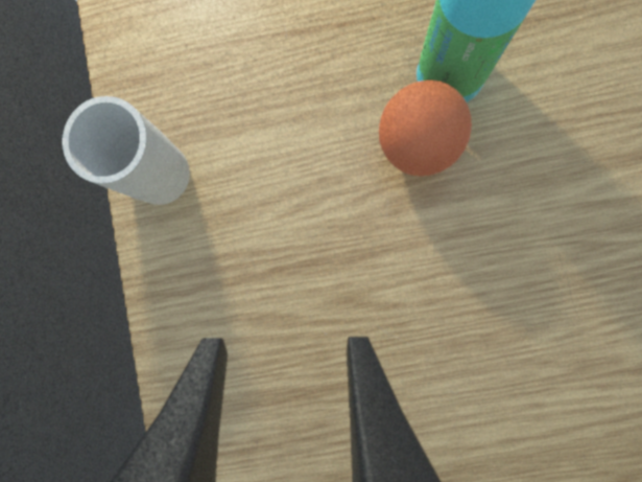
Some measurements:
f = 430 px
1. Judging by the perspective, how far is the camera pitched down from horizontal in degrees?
Roughly 82°
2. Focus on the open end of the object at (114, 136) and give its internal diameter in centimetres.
Roughly 5.1 centimeters
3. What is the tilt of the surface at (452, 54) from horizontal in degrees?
Roughly 90°
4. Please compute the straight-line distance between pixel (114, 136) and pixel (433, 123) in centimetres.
Roughly 23.9 centimeters
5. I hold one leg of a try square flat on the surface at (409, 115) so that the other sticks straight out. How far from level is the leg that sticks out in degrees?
Roughly 65°
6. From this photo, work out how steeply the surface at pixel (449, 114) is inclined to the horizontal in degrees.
Roughly 21°
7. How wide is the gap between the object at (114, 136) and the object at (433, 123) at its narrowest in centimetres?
Roughly 15.8 centimeters
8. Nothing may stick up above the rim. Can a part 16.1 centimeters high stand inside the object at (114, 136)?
No
